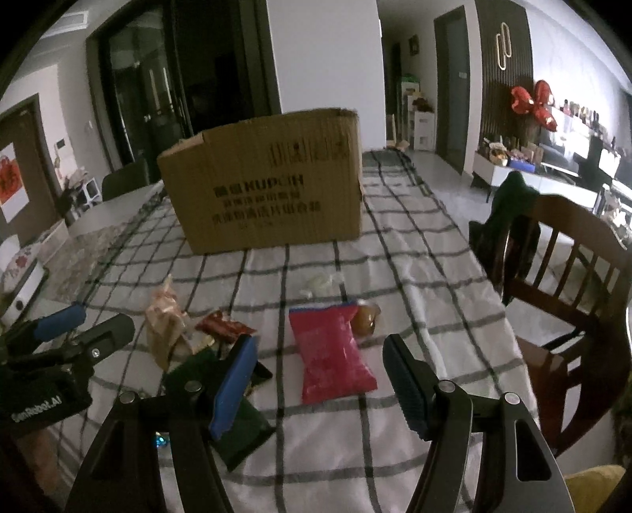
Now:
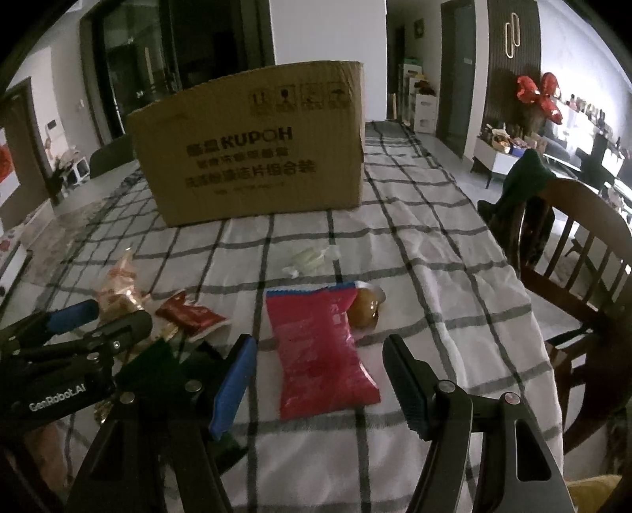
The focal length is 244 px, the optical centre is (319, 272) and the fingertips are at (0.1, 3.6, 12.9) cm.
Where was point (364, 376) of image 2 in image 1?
[364, 369]
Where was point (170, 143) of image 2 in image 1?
[199, 185]
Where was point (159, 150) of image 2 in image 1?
[188, 190]
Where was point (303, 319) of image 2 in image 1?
[318, 329]
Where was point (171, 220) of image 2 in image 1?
[198, 249]
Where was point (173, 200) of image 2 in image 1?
[200, 232]
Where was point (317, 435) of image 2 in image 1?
[330, 415]
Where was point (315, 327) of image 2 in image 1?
[327, 334]
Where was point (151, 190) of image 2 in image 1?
[178, 222]
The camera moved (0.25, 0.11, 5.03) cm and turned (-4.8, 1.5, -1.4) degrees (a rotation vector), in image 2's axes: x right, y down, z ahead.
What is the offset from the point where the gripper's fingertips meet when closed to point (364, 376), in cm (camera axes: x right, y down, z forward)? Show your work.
In image 1: (364, 369)
Lens distortion: small
Corrected for the turn = (364, 369) rotated by (4.8, -1.5, 1.4) degrees = (354, 347)
Disparity in y = 347 - 376 = -29 px
Pixels from centre = 347 - 272 = 75 px
Depth = (focal length · move down - pixels from centre · move ahead) / disparity = (244 · 0.11 - 75 · 5.03) / (-29) = (26.84 - 377.25) / (-29) = -350.41 / (-29) = 12.1 cm
Right of the camera ≈ 2.4 cm
Down from the camera ≈ 5.6 cm
Offset = (right, down, depth) - fingertips = (2.4, 5.6, 12.1) - (0.1, 3.6, 12.9) = (2.3, 2.0, -0.8) cm
Between the fingers? maybe
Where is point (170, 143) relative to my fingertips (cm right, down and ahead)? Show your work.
In image 1: (199, 185)
Lens distortion: too large to triangulate
Depth by eye ≈ 17.5 cm
Right of the camera ≈ -14.1 cm
Down from the camera ≈ -12.2 cm
Offset = (right, down, depth) - fingertips = (-14.1, -12.2, 17.5) - (0.1, 3.6, 12.9) = (-14.2, -15.8, 4.6) cm
Between the fingers? no
